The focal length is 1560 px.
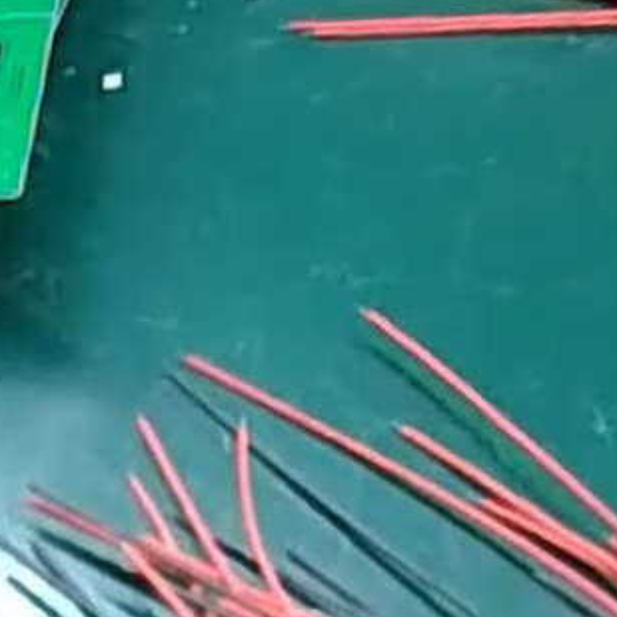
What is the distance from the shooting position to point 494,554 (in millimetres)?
265

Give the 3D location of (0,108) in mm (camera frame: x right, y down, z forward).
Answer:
(-58, -38, 291)

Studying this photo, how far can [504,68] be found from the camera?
33.9cm

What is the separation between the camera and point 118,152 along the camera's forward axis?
32.9cm

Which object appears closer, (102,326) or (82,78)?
(102,326)

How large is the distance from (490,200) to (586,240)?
2.0cm

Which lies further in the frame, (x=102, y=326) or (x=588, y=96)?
(x=588, y=96)

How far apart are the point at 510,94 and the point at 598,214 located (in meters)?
0.038

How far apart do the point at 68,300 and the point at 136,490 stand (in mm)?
47

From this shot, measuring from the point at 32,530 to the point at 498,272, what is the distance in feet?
0.334

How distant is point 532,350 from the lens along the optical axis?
0.291 m

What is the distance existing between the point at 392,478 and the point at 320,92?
0.099 meters

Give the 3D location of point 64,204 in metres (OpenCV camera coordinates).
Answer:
(-0.050, -0.021, 0.317)

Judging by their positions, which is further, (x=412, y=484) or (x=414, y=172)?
(x=414, y=172)

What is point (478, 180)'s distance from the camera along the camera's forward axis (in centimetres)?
31.7

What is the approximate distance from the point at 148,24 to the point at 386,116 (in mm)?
62

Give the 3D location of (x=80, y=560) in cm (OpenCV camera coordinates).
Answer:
(-3.8, 4.2, 26.2)

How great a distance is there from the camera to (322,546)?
0.875 feet

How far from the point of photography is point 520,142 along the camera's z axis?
0.324 meters

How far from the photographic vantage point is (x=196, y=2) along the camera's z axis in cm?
35.5

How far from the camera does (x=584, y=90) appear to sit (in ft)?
1.091
